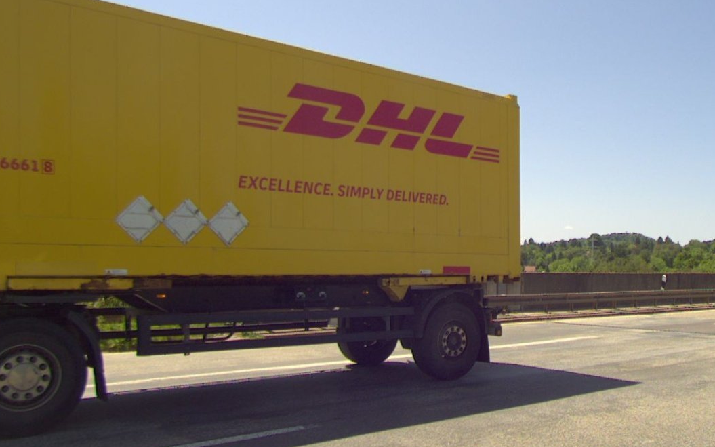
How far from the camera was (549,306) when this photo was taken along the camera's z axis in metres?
22.5

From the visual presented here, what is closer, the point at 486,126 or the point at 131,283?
the point at 131,283

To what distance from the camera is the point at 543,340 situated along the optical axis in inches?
553

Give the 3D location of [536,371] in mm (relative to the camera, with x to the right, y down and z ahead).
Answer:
(2625, 2079, 9509)

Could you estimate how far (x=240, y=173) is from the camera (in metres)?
7.64

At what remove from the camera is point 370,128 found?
8569mm

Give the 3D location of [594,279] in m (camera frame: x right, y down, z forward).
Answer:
(8.75, 1.94, 23.91)

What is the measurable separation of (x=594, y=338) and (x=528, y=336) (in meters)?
1.49

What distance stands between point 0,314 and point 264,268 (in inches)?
99.4

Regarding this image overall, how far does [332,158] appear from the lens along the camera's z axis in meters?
8.26

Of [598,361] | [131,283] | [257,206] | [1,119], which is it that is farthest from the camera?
[598,361]

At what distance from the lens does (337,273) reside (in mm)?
8321

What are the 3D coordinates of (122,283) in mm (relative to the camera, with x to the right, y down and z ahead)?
(-2295, 585, 7018)

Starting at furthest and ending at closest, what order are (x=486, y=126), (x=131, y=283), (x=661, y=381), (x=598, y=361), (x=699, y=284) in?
1. (x=699, y=284)
2. (x=598, y=361)
3. (x=486, y=126)
4. (x=661, y=381)
5. (x=131, y=283)

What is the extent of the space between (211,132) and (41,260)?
2055mm

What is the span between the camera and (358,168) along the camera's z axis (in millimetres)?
8426

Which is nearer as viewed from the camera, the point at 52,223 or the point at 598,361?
the point at 52,223

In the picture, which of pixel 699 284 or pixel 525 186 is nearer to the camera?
pixel 525 186

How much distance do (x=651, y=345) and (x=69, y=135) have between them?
10.8m

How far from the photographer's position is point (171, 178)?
23.8ft

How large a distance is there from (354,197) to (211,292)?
2.00 m

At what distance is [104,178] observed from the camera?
6.92 m

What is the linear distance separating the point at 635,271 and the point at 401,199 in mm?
19619
